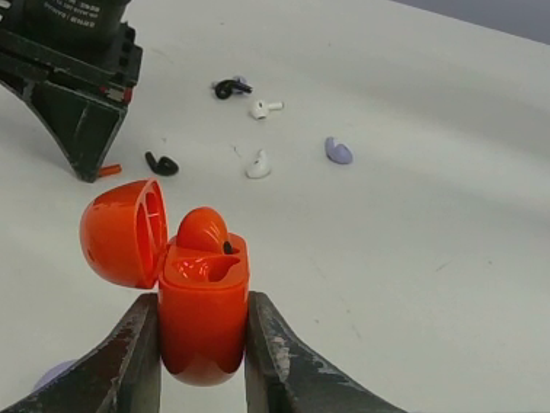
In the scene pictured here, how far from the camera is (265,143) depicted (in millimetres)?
462

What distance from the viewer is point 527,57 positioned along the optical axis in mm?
614

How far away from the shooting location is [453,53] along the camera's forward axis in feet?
1.996

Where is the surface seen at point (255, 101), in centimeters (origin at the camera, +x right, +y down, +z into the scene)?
(-1.8, -9.3, 51.0)

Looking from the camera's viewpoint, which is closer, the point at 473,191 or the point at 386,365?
the point at 386,365

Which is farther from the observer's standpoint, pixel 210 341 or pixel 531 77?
pixel 531 77

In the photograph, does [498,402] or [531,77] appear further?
[531,77]

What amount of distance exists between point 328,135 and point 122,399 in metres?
0.411

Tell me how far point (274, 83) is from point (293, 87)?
0.061ft

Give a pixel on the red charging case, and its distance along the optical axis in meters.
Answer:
[204,306], 0.118 meters

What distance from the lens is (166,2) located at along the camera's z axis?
25.92 inches

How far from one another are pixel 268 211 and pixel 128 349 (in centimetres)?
30.1

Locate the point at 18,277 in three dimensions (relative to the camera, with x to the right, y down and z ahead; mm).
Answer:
(-158, 43, 333)

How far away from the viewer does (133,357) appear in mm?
97

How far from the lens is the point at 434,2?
29.88 inches

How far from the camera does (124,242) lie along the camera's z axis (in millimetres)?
119

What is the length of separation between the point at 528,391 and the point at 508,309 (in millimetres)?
57

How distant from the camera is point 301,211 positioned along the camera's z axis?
0.403 meters
